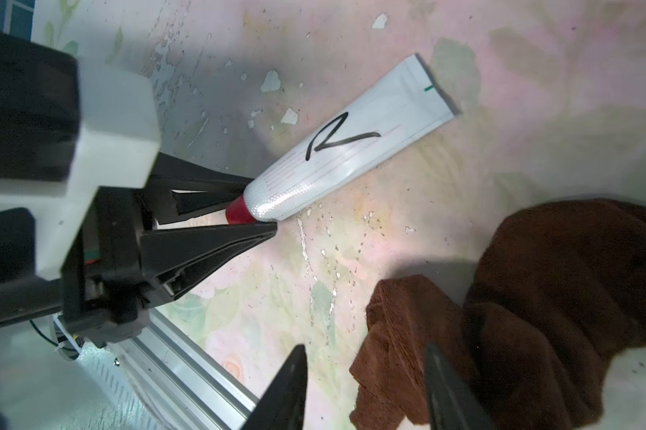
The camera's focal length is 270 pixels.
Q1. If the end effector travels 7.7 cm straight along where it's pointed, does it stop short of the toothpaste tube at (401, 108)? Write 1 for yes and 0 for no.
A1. 1

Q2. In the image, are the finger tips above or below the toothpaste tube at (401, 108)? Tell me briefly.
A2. The finger tips appear below the toothpaste tube at (401, 108) in the image.

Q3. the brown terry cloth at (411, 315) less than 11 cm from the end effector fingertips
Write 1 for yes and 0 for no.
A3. 1

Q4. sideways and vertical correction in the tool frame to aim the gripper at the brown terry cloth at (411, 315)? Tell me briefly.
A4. Move 2.8 cm right and 2.6 cm down.

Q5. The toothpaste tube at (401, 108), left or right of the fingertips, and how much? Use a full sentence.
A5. The lateral offset of the toothpaste tube at (401, 108) from the gripper fingertips is 2.8 cm right.

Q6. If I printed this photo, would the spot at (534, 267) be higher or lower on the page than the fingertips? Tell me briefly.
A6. The spot at (534, 267) is higher in the photo.

